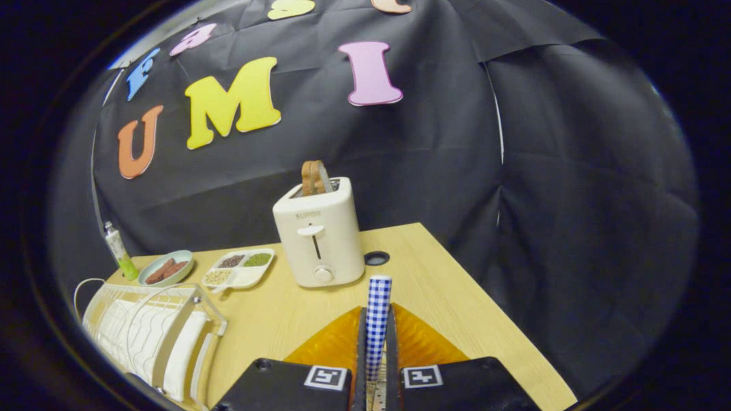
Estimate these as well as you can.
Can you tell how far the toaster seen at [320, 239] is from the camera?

0.30 m.

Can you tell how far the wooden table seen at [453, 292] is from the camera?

0.28 m.

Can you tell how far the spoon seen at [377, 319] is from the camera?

0.10 m.

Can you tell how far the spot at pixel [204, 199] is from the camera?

0.58 m.

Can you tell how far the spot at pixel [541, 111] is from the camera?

0.42 m.

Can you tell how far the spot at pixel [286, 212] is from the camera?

0.30 m.

